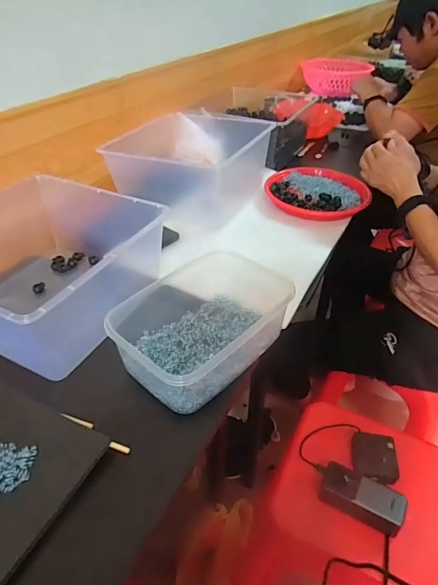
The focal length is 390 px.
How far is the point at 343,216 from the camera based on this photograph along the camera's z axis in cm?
85.3

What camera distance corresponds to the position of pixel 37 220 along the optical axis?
0.755 m

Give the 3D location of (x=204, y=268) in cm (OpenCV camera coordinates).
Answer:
(-2.4, -3.9, 64.6)

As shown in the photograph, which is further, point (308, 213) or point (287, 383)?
point (287, 383)

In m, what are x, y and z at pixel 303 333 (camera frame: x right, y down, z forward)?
(0.272, 0.130, 1.267)

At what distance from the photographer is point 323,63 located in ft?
5.882

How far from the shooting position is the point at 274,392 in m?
1.266

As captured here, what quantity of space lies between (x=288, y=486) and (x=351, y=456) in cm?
13.3

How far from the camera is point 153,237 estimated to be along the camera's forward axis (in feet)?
2.114

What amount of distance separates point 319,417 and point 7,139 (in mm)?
791

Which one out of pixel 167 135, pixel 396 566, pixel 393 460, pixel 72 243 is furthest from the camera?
pixel 167 135

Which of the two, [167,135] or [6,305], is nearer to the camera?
[6,305]

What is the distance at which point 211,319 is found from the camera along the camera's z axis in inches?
24.86

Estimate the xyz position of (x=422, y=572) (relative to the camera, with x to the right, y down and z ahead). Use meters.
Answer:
(0.318, 0.437, 0.616)

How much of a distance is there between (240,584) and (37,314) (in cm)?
77.2

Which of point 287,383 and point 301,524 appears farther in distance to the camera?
point 287,383

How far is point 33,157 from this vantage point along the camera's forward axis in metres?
0.726

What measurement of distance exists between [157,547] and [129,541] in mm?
713

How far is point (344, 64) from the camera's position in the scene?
72.52 inches

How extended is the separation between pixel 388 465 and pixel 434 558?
5.69 inches

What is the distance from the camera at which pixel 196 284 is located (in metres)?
0.664

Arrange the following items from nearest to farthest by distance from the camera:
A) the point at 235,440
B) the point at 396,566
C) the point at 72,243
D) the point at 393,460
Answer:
the point at 396,566, the point at 393,460, the point at 72,243, the point at 235,440

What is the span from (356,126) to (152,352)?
1.232m
